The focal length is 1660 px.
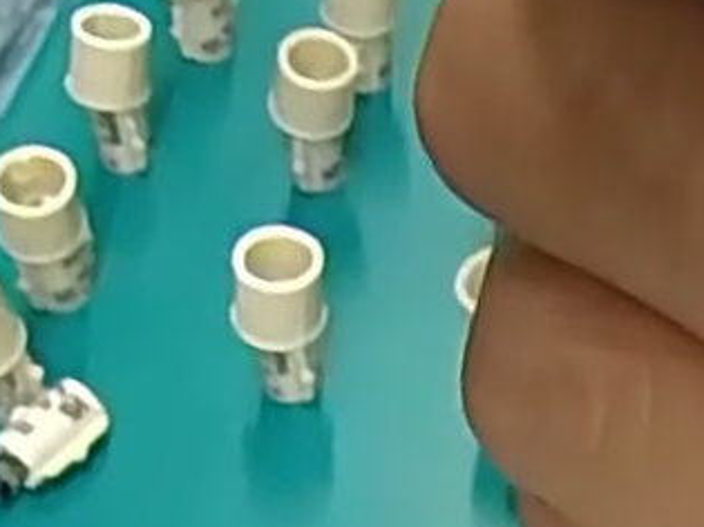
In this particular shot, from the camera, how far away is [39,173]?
0.382 meters

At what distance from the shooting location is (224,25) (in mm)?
451

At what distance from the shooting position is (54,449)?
0.360 m

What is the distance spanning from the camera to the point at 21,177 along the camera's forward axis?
15.02 inches

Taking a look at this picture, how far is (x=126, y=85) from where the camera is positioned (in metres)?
0.410
